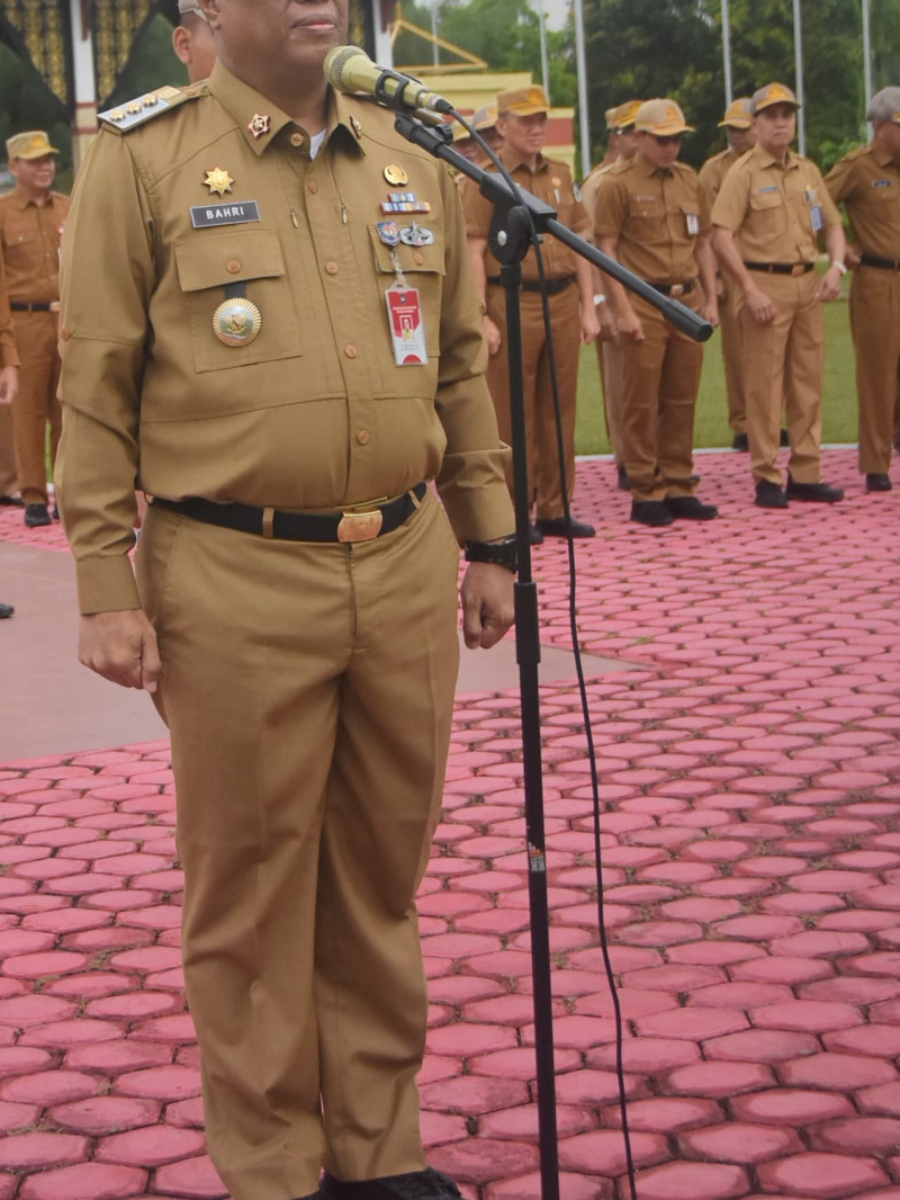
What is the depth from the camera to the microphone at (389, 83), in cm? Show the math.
Edges: (329, 52), (453, 117)
Physical size across the line of sight ≈ 18.9 cm
Size in pixels = √((453 − 329)² + (117 − 52)²) = 140 px
Focal length ≈ 2120 px
Distance from the camera = focal length × physical size ÷ size in pixels = 2120 × 18.9 ÷ 140 = 286.2 cm
